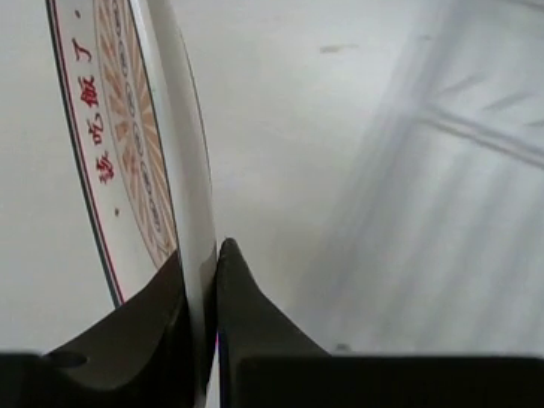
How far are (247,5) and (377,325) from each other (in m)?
0.283

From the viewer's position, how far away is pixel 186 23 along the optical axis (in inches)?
19.81

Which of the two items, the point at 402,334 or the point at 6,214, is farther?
the point at 6,214

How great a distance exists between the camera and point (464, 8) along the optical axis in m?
0.457

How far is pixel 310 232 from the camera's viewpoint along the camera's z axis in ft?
1.542

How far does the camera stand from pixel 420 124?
1.504 ft

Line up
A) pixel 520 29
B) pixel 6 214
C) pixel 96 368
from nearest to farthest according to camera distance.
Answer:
pixel 96 368
pixel 520 29
pixel 6 214

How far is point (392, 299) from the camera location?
1.490 ft

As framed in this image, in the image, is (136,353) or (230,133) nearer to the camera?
(136,353)

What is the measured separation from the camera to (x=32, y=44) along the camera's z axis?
532 millimetres

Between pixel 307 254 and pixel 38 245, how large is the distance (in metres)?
0.244

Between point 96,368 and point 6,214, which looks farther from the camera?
point 6,214

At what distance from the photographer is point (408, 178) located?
1.502 feet

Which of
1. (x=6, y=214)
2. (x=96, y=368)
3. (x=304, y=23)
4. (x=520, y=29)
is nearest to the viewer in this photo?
(x=96, y=368)

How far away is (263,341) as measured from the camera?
0.083 m

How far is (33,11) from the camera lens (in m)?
0.534

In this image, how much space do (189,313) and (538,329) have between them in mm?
401

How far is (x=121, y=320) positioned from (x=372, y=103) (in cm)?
40.2

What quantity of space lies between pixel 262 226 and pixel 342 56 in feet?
0.500

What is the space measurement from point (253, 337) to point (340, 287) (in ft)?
1.261

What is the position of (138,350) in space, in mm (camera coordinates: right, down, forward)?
(-18, 20, 78)

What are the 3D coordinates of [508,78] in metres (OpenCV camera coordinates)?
(0.178, -0.095, 0.447)

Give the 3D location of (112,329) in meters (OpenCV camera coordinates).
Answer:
(-0.024, 0.019, 0.087)
